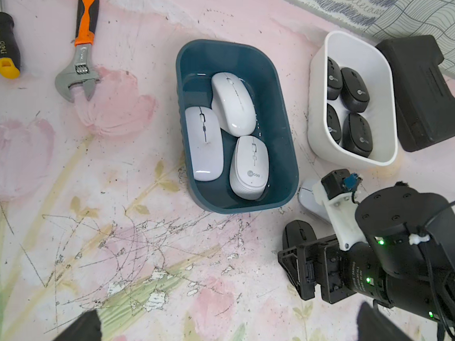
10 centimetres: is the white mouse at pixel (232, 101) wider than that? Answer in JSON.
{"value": false}
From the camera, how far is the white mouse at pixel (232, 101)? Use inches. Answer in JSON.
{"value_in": 16.7}
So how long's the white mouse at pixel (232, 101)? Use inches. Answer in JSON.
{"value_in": 4.2}
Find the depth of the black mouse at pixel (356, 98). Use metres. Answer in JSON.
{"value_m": 0.532}
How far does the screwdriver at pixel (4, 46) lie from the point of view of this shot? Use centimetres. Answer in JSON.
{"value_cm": 33.3}
